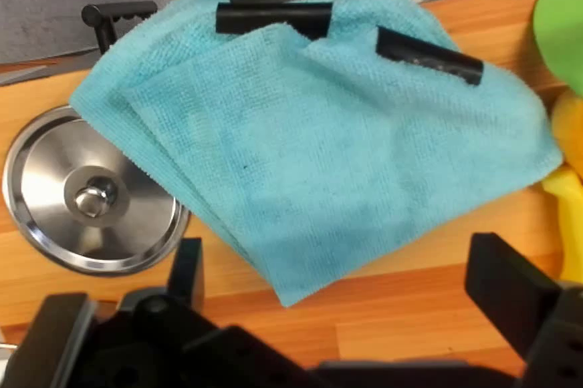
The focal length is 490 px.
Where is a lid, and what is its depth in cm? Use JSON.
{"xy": [95, 214], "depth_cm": 27.3}
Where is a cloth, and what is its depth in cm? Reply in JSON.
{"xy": [324, 146], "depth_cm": 23.8}
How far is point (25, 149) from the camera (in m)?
0.262
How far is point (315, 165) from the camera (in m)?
0.242
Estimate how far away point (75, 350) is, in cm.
9.7
